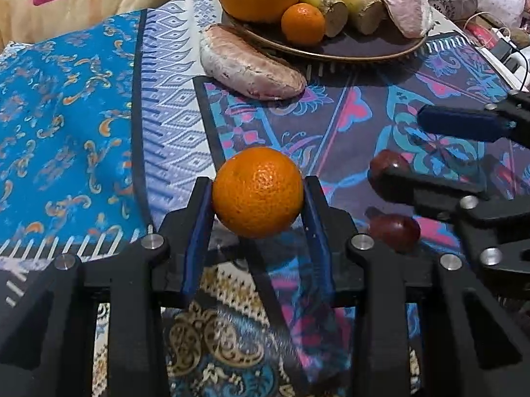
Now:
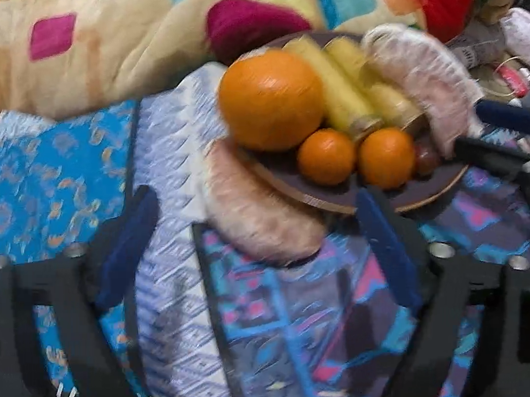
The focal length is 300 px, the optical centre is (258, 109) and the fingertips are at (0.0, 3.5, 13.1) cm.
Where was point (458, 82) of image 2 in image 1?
out of view
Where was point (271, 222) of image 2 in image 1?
[261, 62]
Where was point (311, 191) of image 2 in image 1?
[292, 47]
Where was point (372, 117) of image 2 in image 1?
out of view
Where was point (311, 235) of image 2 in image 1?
[294, 78]
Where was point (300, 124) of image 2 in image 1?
out of view
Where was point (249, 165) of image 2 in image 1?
[241, 34]
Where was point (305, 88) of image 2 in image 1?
out of view
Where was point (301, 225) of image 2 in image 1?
[286, 70]
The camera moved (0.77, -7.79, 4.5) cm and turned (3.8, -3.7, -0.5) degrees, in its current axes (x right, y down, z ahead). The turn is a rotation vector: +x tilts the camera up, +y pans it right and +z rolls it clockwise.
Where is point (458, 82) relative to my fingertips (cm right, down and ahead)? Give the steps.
Match in image 1: out of view, so can't triangulate
Depth ≈ 17.4 cm
Right of the camera ≈ 13.9 cm
Down from the camera ≈ -1.9 cm
Offset = (right, down, depth) - fingertips = (13.9, -1.9, 17.4) - (0.0, 3.5, 13.1) = (13.9, -5.4, 4.3) cm
Between the fingers? no
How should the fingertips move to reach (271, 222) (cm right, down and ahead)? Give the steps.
Match in image 1: (261, 62)
Lens distortion: small
With the camera's turn undone = (261, 62) rotated by (-3.8, 3.7, 0.5) degrees = (281, 82)
Shift in y = 82 - 222 = -140 px
Pixels from centre = 82 - 109 = -27 px
Depth = (focal length · move down - pixels from centre · move ahead) / shift = (300 · (-7.79) - (-27) · 4.5) / (-140) = (-2337 - (-121.5)) / (-140) = -2215.5 / (-140) = 15.8 cm
Right of the camera ≈ 0.7 cm
Down from the camera ≈ 6.3 cm
Offset = (right, down, depth) - fingertips = (0.7, 6.3, 15.8) - (0.0, 3.5, 13.1) = (0.7, 2.8, 2.7) cm
Between the fingers? no
